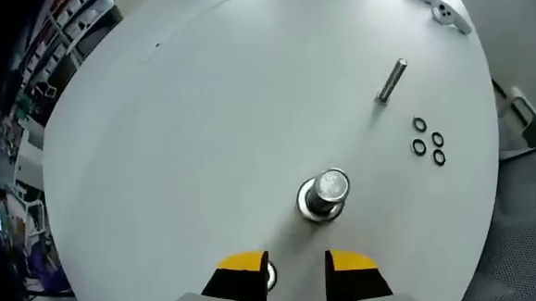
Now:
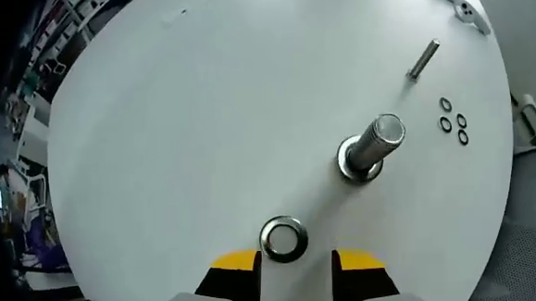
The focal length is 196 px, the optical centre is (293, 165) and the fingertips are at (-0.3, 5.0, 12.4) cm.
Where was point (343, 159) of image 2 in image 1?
[304, 203]
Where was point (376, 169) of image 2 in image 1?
[337, 209]
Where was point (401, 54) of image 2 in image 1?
[373, 68]
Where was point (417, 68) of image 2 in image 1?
[386, 91]
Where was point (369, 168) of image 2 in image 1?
[330, 209]
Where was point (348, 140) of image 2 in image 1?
[309, 182]
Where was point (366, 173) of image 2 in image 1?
[328, 213]
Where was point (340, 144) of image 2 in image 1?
[301, 186]
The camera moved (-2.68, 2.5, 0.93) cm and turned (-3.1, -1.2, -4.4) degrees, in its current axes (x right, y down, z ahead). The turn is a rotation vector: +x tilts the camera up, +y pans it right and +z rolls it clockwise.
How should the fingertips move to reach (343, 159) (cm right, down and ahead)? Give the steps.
In image 1: (304, 203)
Lens distortion: small
With the camera's turn undone = (304, 203) rotated by (3.1, 1.2, 4.4) degrees = (305, 193)
Shift in x = 305 - 343 = -38 px
Pixels from centre = 305 - 293 = 12 px
Depth = (focal length * move right - pixels from centre * move ahead) / shift = (196 * (-2.68) - 12 * 0.93) / (-38) = (-525.28 - 11.16) / (-38) = -536.44 / (-38) = 14.1 cm
Right of the camera = (x - centre x) * depth / focal length = (343 - 293) * 14.1 / 196 = 3.6 cm
Down from the camera = (y - centre y) * depth / focal length = (159 - 165) * 14.1 / 196 = -0.4 cm
From the fingertips = (right, down, depth) - fingertips = (3.6, -0.4, 14.1) - (-0.3, 5.0, 12.4) = (3.9, -5.4, 1.7) cm
Between the fingers? no
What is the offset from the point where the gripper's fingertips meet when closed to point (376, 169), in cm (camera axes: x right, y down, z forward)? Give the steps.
In image 1: (337, 209)
Lens distortion: too large to triangulate
Depth by eye ~ 14.3 cm
Right of the camera ~ 6.4 cm
Down from the camera ~ 0.3 cm
From the fingertips = (right, down, depth) - fingertips = (6.4, 0.3, 14.3) - (-0.3, 5.0, 12.4) = (6.7, -4.7, 1.9) cm
Between the fingers? no
